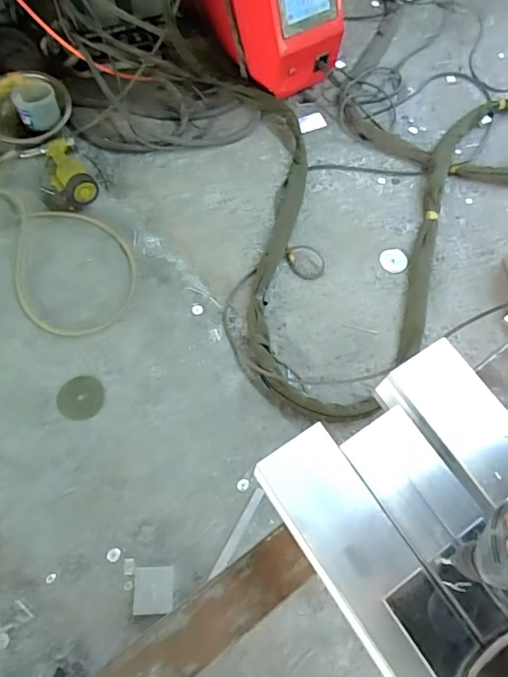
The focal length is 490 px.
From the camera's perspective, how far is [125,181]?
1.438m

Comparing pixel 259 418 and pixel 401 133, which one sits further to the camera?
pixel 401 133

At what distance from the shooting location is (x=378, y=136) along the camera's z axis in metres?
1.580

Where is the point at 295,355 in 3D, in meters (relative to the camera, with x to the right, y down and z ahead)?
(0.109, 0.045, 1.269)

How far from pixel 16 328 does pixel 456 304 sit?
1.177 meters

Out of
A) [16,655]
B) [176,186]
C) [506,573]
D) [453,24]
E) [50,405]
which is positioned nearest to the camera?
[506,573]

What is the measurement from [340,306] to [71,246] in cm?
76.5

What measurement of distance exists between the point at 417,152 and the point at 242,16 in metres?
0.685

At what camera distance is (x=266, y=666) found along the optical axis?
1001 mm

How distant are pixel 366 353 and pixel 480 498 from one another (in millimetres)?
685

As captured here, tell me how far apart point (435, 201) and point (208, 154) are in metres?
0.710

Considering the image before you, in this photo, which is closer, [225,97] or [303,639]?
[303,639]

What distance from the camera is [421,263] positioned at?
1.391 m

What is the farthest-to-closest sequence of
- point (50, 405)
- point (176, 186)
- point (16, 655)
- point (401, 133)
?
point (401, 133), point (176, 186), point (50, 405), point (16, 655)

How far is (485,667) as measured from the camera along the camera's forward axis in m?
0.515

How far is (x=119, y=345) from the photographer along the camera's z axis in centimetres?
126.9

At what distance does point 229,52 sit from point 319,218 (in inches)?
25.88

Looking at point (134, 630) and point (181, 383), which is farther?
point (181, 383)

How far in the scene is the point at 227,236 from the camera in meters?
1.397

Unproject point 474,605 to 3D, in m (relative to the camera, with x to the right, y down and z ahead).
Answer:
(0.260, 0.314, 0.574)

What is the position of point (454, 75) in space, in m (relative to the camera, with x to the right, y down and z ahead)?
(0.723, -0.947, 1.758)

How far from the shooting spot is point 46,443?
115.3 cm

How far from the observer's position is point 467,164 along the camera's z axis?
5.047 ft
